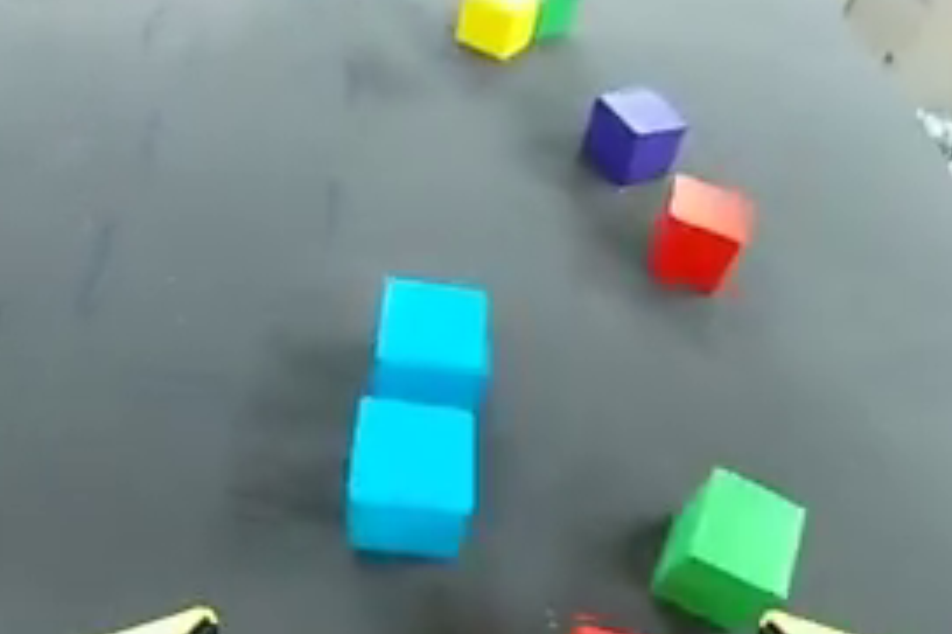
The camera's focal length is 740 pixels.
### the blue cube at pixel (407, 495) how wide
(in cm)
3 centimetres

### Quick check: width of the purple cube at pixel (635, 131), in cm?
4 centimetres

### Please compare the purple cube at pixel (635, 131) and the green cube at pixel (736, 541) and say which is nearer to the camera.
the green cube

